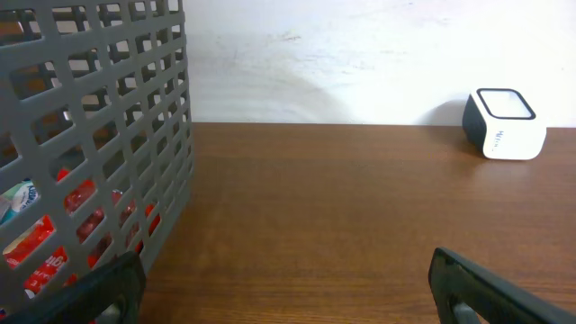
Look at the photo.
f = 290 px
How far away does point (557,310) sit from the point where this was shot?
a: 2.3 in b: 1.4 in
a
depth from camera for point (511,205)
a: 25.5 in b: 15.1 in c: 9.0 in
b
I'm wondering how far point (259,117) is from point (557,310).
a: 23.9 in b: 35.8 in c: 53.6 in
a
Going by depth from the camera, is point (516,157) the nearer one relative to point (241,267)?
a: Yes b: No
b
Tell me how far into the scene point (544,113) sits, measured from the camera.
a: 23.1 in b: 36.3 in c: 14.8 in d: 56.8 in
a
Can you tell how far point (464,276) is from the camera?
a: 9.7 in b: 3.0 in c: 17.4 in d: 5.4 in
b
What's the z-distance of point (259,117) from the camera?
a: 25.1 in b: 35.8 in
a
